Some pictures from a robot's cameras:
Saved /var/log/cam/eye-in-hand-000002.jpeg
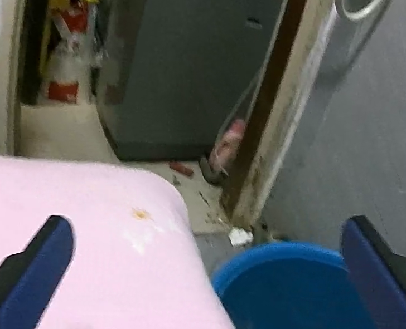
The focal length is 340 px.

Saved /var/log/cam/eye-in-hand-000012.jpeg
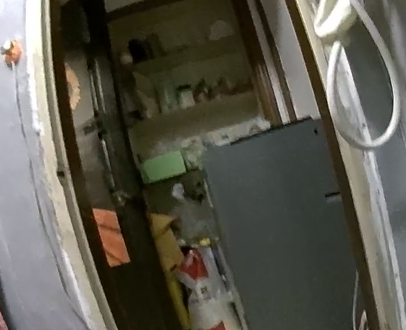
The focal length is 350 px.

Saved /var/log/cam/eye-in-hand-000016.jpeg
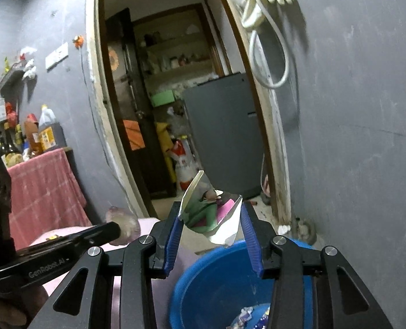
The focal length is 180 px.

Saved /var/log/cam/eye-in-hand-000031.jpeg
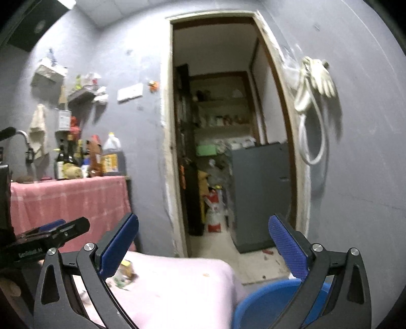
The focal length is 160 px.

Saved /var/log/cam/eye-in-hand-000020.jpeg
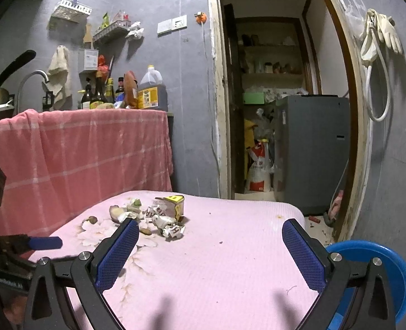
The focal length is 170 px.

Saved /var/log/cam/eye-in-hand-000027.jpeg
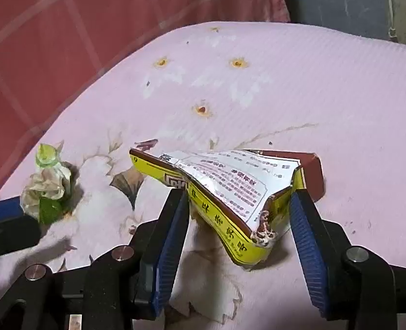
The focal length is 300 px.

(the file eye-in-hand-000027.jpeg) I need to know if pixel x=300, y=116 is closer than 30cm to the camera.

yes

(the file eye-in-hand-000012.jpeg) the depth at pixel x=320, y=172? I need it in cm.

Depth: 116cm.

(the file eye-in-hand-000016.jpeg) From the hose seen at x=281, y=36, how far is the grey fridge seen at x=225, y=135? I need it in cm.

It's about 70cm.

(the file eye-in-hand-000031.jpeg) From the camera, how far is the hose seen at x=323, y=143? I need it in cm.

Estimated at 59cm.

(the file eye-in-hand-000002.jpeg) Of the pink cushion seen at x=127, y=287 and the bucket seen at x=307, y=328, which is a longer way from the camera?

the bucket

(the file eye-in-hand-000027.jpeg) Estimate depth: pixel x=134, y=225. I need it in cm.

Looks like 16cm.

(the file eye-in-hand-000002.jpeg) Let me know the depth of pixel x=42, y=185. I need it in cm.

Roughly 29cm from the viewpoint.

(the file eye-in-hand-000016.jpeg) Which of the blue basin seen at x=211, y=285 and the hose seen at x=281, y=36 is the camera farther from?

It's the hose.

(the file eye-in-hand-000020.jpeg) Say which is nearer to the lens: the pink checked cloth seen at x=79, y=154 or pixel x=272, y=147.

It's the pink checked cloth seen at x=79, y=154.

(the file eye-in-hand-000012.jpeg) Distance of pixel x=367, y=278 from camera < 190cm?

yes

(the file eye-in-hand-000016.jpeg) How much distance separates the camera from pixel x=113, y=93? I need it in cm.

The camera is 75cm from pixel x=113, y=93.

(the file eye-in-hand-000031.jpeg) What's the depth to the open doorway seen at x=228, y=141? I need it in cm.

The open doorway seen at x=228, y=141 sits about 204cm away.

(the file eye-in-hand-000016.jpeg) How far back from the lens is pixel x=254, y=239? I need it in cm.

Estimated at 8cm.

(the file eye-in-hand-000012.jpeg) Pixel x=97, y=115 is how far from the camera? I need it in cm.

171cm from the camera.

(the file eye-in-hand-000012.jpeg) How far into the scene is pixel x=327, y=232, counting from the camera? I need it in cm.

113cm from the camera.

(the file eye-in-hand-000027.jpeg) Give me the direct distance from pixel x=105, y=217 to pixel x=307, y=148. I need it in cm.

About 12cm apart.

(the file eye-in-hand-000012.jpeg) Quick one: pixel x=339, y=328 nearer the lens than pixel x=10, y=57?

no

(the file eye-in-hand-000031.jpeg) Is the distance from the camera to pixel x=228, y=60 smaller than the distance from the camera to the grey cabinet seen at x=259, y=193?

no

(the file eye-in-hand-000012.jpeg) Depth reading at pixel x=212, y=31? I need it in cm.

217cm, roughly.

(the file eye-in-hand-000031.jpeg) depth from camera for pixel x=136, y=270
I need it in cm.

32cm from the camera.

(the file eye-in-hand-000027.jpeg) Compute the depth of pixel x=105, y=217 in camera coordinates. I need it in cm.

Roughly 17cm from the viewpoint.

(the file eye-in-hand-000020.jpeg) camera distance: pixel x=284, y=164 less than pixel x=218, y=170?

no

